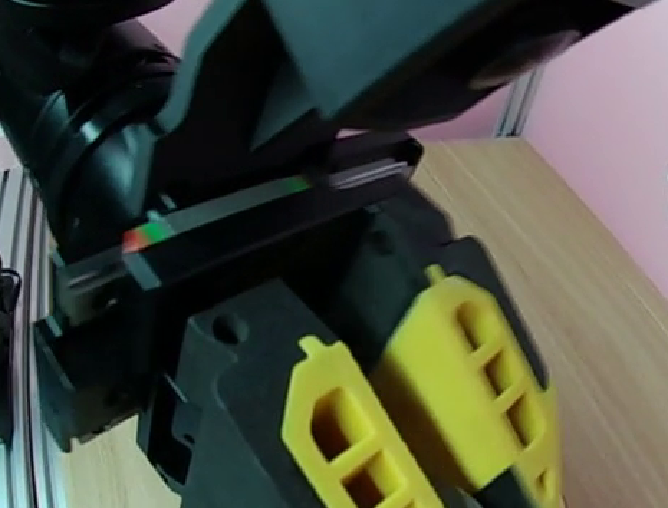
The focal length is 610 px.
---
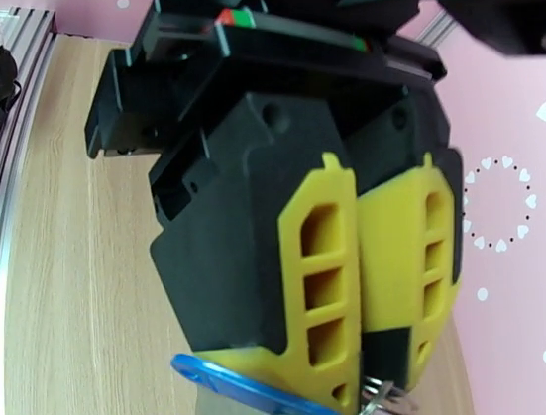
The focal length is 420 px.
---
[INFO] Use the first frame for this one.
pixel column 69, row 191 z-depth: 135 mm
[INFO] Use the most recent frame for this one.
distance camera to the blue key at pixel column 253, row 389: 79 mm
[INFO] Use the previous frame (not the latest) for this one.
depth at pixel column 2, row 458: 433 mm
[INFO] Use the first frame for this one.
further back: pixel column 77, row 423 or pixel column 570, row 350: pixel column 570, row 350
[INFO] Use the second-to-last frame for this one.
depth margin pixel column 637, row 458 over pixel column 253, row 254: 391 mm
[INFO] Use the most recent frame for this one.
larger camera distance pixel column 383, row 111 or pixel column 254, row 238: pixel column 383, row 111
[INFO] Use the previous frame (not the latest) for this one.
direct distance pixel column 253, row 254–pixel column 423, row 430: 52 mm
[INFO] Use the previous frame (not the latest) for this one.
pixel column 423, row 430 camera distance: 124 mm
